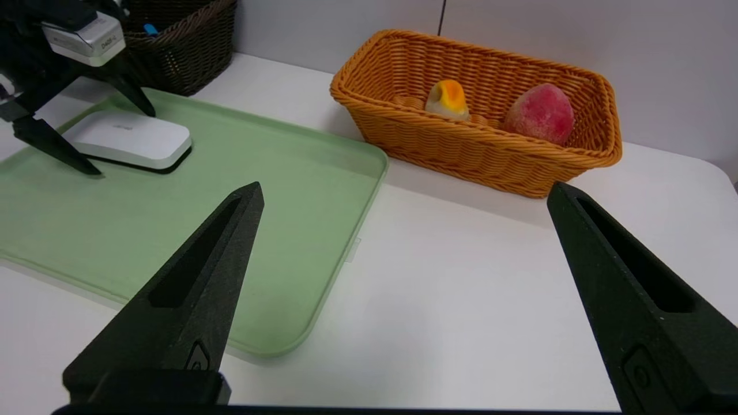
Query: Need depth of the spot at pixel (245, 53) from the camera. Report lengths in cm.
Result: 61.4
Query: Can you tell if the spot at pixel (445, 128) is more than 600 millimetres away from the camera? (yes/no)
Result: No
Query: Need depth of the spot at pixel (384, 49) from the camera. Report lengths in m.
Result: 0.491
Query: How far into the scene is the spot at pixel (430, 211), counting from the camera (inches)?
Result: 15.6
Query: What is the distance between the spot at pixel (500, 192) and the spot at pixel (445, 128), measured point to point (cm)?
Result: 11.7
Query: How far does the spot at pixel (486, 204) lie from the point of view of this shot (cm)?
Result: 40.8
